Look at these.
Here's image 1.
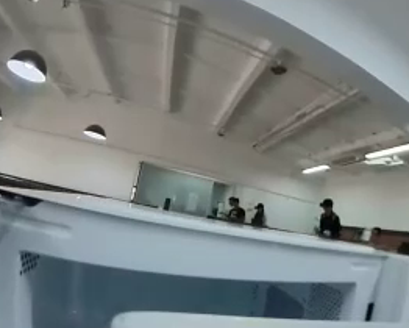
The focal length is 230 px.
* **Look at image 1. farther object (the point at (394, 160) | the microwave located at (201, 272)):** point at (394, 160)
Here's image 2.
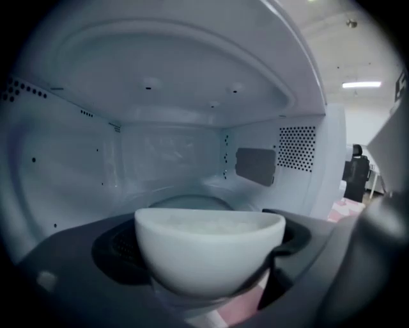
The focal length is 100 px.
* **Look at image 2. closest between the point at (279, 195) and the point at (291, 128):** point at (291, 128)
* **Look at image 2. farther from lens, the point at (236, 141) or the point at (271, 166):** point at (236, 141)
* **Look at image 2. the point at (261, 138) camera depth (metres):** 0.18
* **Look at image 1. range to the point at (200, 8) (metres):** 1.34
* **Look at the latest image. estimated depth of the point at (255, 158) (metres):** 0.19
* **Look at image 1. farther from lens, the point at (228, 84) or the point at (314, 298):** point at (228, 84)
